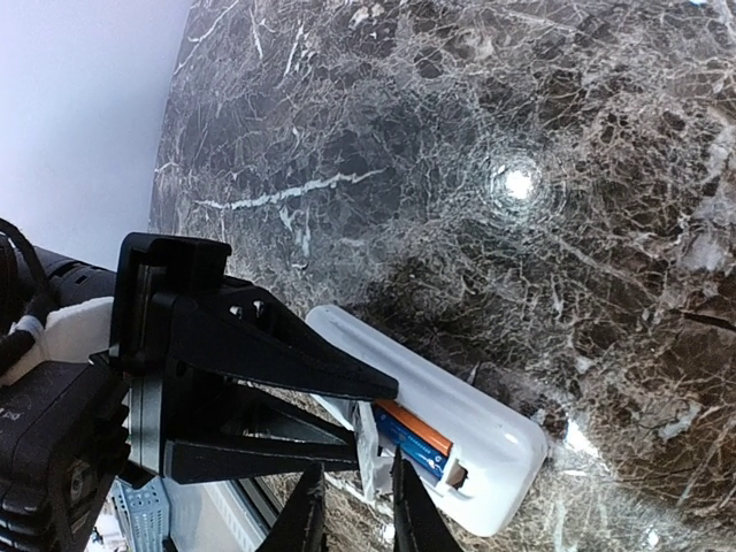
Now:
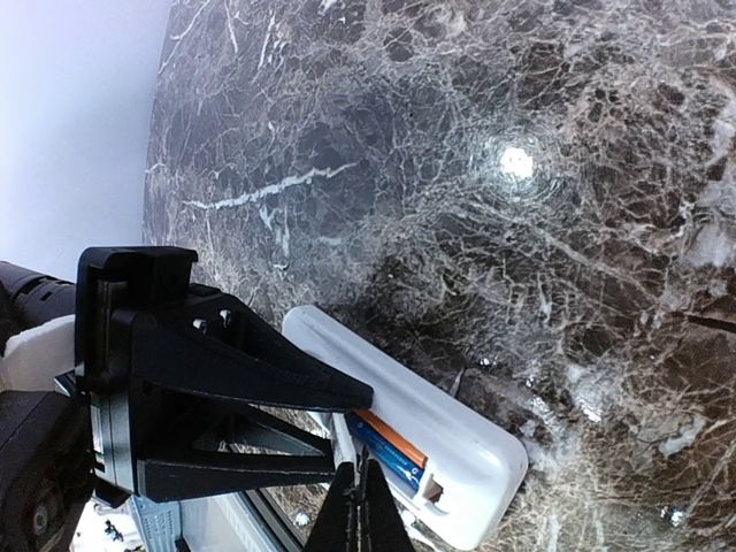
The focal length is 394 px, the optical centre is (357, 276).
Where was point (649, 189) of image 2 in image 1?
[652, 202]
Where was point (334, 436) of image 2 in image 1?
[357, 426]
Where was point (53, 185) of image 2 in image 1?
[62, 178]
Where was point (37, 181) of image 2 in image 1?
[46, 172]
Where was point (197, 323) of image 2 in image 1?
[234, 310]
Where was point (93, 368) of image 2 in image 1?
[128, 349]
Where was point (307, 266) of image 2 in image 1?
[327, 266]
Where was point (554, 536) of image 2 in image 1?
[561, 521]
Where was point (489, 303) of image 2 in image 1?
[506, 301]
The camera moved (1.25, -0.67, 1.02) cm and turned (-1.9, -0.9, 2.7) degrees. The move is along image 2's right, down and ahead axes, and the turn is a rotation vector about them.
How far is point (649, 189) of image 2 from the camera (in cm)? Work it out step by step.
Same point in image 1: (652, 202)
Lens distortion: too large to triangulate
Depth by eye ≈ 8.0 cm
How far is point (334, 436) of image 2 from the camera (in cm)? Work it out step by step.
Same point in image 1: (357, 426)
Lens distortion: too large to triangulate
Depth by eye ≈ 13.8 cm
